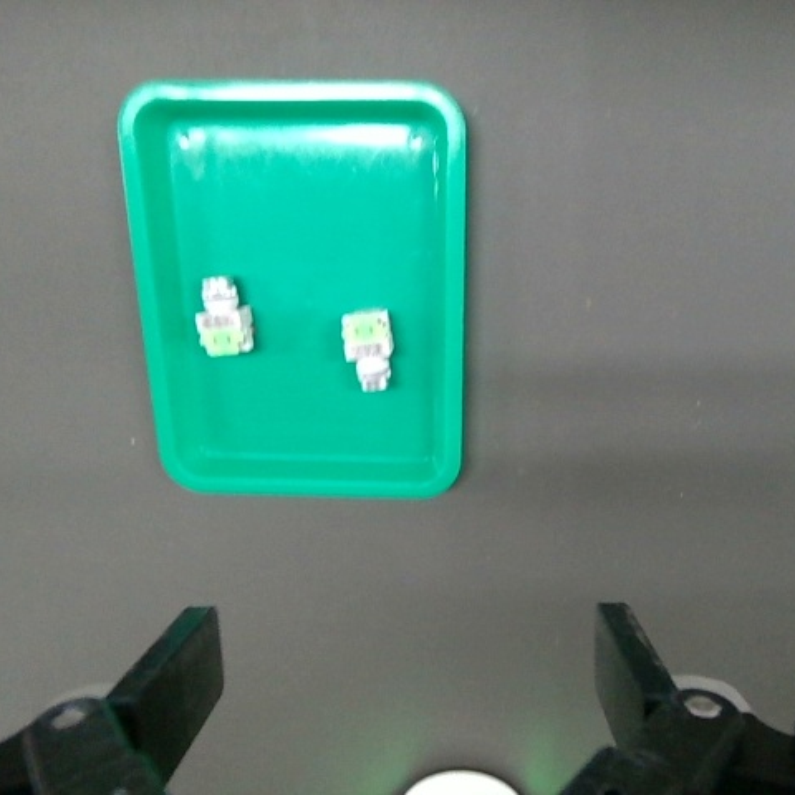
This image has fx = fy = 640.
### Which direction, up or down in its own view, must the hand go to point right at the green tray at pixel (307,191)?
up

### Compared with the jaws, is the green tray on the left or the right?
left

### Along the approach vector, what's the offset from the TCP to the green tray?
372 millimeters

